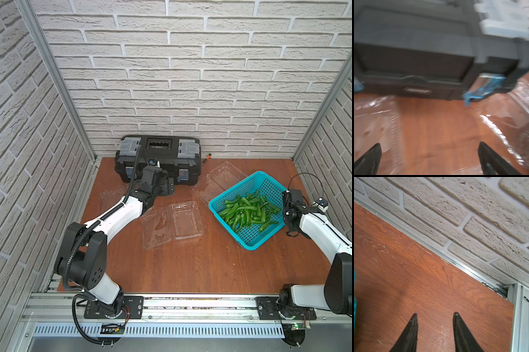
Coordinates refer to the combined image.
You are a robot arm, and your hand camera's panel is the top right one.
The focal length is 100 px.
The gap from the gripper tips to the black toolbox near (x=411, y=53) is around 10 centimetres.
